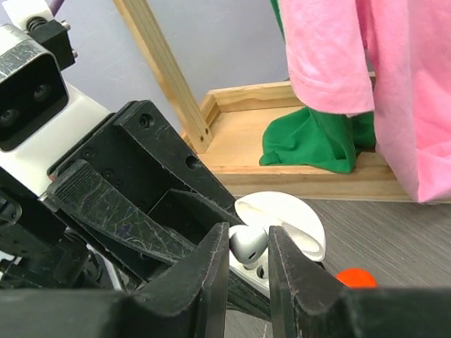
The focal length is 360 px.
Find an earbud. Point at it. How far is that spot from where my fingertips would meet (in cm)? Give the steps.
Where the fingertips would meet: pixel (248, 233), depth ≈ 14.9 cm
Earbud: pixel (250, 241), depth ≈ 15.1 cm
Ahead = object depth - fingertip depth = 15.1 - 14.9 = 0.2 cm
Right of the fingertips ≈ 0.1 cm
Down from the fingertips ≈ 0.4 cm
Distance = sqrt(ahead^2 + right^2 + down^2) = sqrt(0.2^2 + 0.1^2 + 0.4^2) = 0.5 cm
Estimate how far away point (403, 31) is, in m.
0.257
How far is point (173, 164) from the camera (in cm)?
18.8
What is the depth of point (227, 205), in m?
0.186
